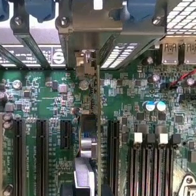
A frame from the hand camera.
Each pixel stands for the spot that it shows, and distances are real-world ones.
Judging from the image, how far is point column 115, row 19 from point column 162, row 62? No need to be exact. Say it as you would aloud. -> Eleven centimetres
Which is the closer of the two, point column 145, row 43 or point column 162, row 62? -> Point column 145, row 43
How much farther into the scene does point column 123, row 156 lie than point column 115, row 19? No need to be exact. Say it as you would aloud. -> Eleven centimetres
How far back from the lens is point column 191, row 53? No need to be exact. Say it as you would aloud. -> Twenty-two centimetres
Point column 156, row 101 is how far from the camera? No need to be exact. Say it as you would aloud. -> Twenty-three centimetres
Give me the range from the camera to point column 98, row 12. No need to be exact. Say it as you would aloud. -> Twelve centimetres
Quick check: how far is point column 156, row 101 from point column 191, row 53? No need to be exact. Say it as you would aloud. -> Five centimetres
